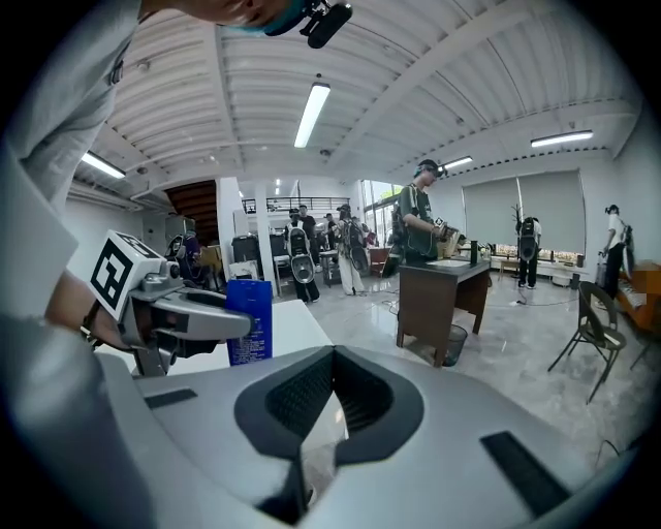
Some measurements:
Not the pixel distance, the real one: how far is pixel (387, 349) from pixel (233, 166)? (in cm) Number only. 398.2
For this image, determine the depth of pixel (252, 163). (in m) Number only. 2.692
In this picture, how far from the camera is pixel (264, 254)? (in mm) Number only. 3030
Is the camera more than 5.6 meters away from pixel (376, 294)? No
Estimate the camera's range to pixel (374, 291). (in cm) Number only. 290.9
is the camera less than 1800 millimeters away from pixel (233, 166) No
